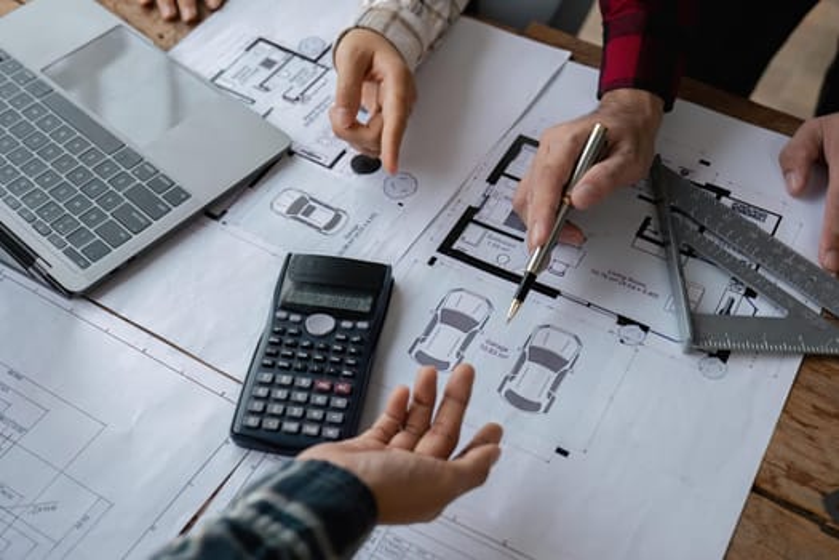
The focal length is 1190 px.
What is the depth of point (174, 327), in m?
0.766
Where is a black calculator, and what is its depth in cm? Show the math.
Location: (314, 354)
Edge pixels: (272, 450), (353, 260)
Apparent span = √((353 - 272)² + (450 - 260)²) = 207 px
True span ≈ 12.7 cm
Depth = focal length · true span / apparent span = 1190 · 12.7 / 207 = 73.0 cm
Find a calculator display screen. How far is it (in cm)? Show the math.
Location: (326, 298)
Edge pixels: (283, 292), (371, 303)
Apparent span = √((371 - 283)² + (303 - 292)²) = 89 px
True span ≈ 5.6 cm
Depth = focal length · true span / apparent span = 1190 · 5.6 / 89 = 74.9 cm
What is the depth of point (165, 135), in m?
0.841
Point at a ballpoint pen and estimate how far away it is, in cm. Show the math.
Location: (561, 215)
Edge pixels: (508, 320), (603, 127)
Apparent span = √((603 - 508)² + (320 - 127)²) = 215 px
True span ≈ 14.4 cm
Depth = focal length · true span / apparent span = 1190 · 14.4 / 215 = 79.7 cm
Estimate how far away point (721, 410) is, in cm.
72.5
